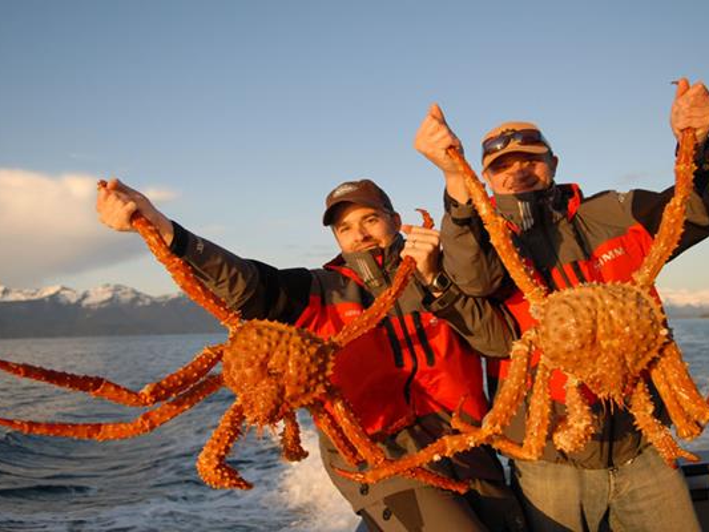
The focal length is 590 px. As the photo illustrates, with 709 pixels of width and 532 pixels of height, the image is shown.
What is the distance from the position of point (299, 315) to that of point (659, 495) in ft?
6.43

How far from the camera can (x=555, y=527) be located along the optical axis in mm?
2776

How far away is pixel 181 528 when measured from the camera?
814 cm

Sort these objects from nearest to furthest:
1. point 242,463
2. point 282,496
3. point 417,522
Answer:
point 417,522, point 282,496, point 242,463

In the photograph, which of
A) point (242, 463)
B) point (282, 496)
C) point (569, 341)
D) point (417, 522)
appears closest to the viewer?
point (569, 341)

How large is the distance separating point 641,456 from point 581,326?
1.14m

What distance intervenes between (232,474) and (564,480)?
1.54 meters

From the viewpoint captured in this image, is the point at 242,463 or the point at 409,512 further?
the point at 242,463

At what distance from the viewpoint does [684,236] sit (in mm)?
2747

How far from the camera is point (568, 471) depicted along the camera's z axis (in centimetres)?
273

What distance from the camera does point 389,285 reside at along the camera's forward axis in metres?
3.04

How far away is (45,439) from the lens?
14.7 meters

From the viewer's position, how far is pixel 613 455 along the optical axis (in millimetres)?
2681

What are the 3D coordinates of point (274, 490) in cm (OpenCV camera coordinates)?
(-130, 367, 966)

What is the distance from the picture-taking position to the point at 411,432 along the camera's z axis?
2943 millimetres

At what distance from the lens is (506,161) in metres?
3.03

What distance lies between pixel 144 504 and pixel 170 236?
8.30m

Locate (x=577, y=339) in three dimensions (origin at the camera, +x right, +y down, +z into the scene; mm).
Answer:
(786, 260, 2029)

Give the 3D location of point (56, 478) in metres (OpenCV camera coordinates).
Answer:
(-5.77, 4.11, 11.64)

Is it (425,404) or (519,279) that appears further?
(425,404)

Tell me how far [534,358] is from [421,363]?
594 millimetres

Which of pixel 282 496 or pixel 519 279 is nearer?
pixel 519 279

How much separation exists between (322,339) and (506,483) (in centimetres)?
141
